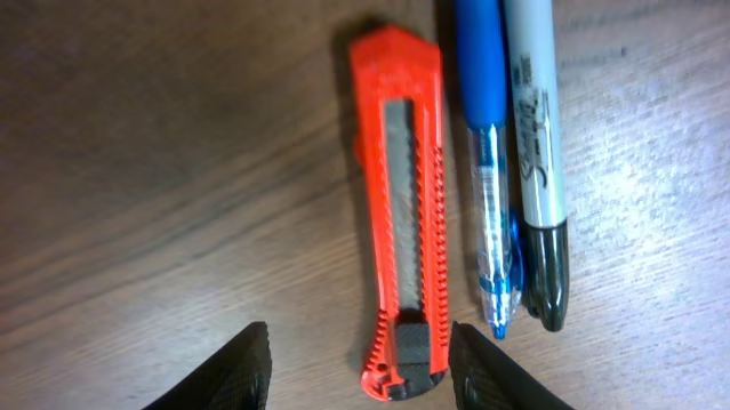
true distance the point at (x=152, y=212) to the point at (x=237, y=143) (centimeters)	4.5
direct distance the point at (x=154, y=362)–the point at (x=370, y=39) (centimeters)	17.2
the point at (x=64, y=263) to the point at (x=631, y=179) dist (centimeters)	21.3
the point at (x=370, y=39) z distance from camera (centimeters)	10.0
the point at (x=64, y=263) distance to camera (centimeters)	14.6
